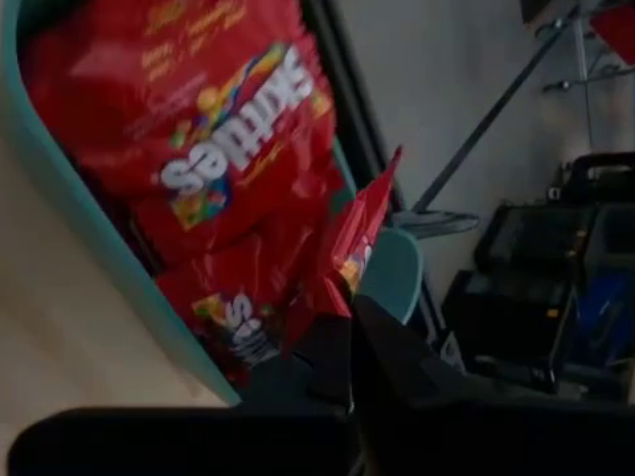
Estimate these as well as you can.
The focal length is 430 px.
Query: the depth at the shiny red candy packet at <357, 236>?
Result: Looks like 0.116 m.
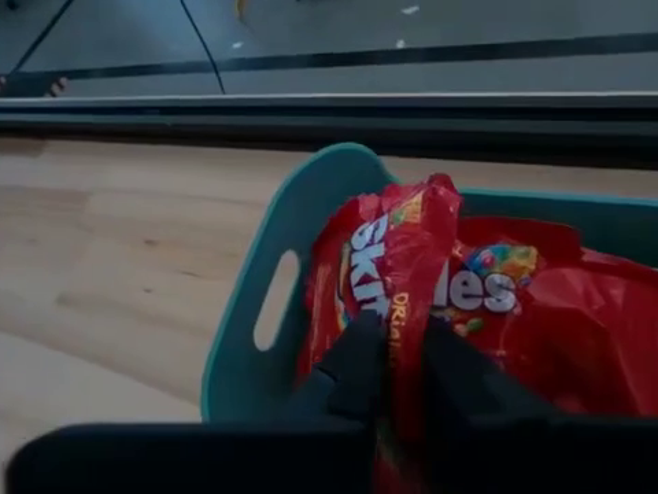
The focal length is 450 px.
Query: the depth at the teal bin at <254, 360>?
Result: Looks like 0.137 m.
